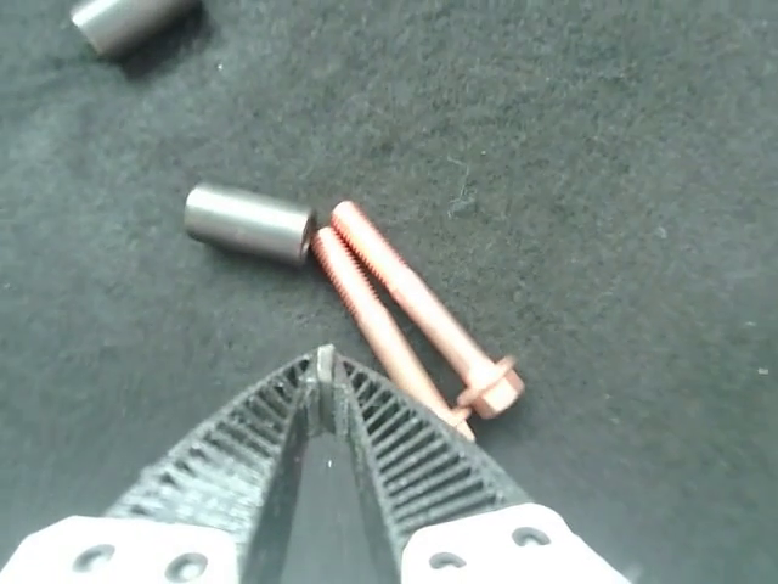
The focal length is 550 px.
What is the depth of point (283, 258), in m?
0.16
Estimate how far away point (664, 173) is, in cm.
17.2
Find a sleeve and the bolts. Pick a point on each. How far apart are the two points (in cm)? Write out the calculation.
Sleeve: at (248, 224), depth ≈ 15.7 cm
Bolts: at (419, 302), depth ≈ 15.8 cm
Offset across the image ≈ 5.3 cm
Depth offset = 15.8 - 15.7 = 0.1 cm
Total distance = √(offset across the image² + depth offset²) = √(5.3² + 0.1²) = 5.3 cm
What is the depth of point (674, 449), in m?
0.17
